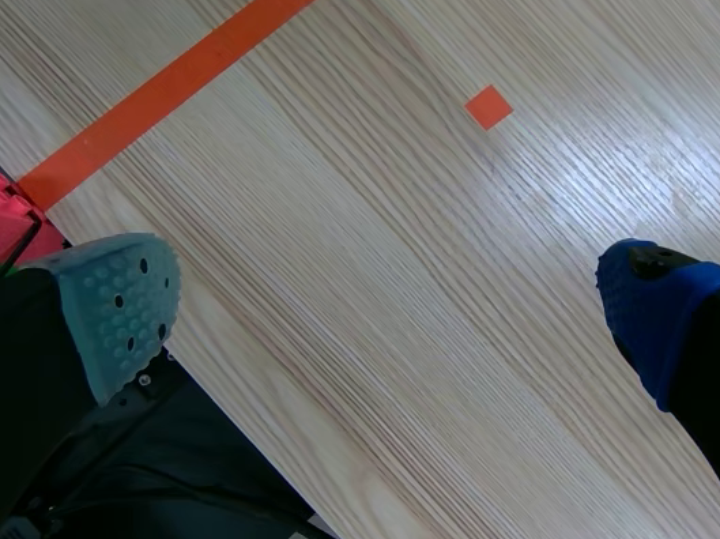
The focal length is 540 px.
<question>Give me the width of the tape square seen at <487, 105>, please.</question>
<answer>roughly 2.1 cm</answer>
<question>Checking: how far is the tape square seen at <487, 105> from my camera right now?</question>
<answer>roughly 29.6 cm</answer>
